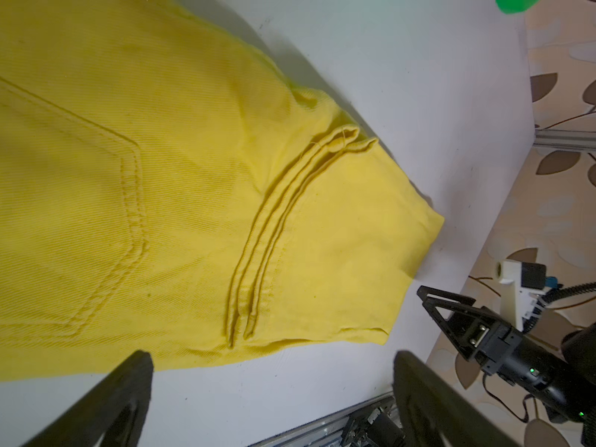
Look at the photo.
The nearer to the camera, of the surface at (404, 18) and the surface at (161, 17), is the surface at (161, 17).
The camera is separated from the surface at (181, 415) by 22.8 centimetres.
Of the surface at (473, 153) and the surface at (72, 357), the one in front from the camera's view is the surface at (72, 357).
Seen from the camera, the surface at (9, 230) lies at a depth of 10.7 centimetres.
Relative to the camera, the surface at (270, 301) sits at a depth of 23.5 centimetres.
